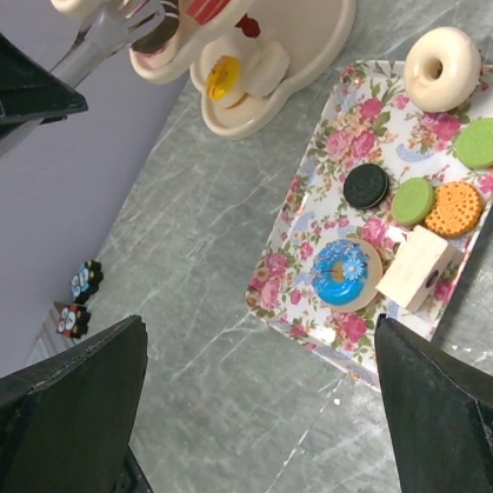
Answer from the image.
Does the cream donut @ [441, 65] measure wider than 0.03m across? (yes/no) Yes
